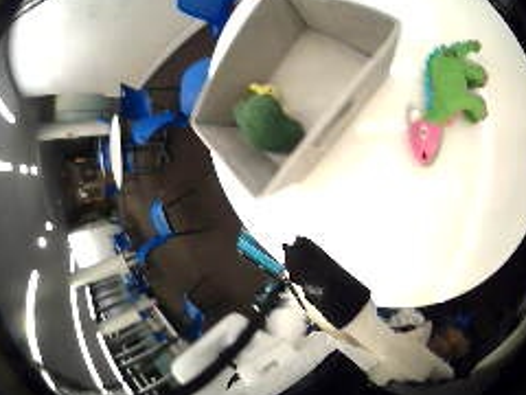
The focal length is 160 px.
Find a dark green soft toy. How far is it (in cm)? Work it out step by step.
Location: (266, 126)
Opposite edges: (245, 138), (281, 110)
Size in the image = sqrt((281 - 245)^2 + (138 - 110)^2) = 46 px
Physical size: about 8.6 cm
Distance from the camera = focal length * physical size / size in the image = 160 * 8.6 / 46 = 29.9 cm
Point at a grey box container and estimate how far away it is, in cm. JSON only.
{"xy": [321, 47], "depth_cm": 30.8}
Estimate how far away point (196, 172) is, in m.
2.019
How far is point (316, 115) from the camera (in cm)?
34.1
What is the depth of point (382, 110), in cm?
27.1
